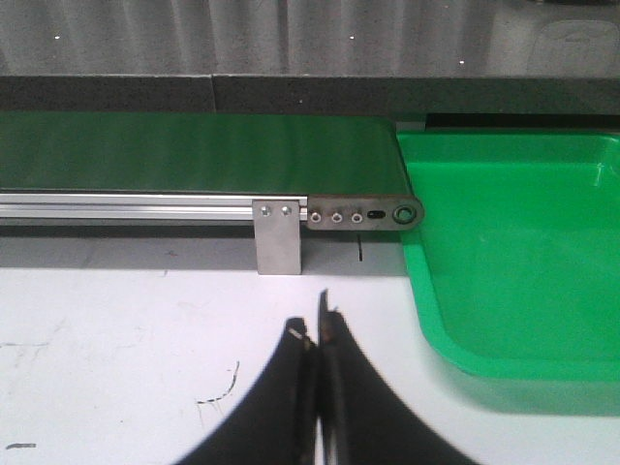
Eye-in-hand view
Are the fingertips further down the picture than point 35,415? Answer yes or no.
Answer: No.
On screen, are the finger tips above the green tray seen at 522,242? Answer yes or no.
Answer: No.
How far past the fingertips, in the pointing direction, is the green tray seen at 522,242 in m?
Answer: Still 0.275 m.
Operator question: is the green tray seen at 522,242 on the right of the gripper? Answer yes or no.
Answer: Yes
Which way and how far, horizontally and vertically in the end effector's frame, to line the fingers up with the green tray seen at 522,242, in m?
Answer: Go 0.176 m to the right and 0.087 m down.
